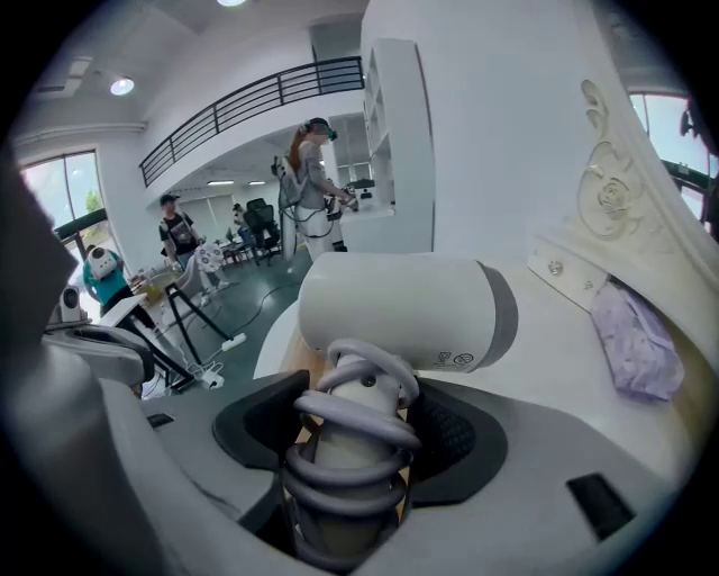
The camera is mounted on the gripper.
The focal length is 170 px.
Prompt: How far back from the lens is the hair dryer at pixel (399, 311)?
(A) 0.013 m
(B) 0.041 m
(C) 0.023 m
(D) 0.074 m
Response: D

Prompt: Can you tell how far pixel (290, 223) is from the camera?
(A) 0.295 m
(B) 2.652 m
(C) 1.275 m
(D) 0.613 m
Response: C

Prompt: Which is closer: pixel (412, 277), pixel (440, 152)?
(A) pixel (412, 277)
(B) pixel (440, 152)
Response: A

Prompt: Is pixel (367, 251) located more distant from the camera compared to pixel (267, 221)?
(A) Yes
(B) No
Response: B

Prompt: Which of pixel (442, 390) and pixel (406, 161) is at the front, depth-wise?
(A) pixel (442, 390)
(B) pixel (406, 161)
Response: A

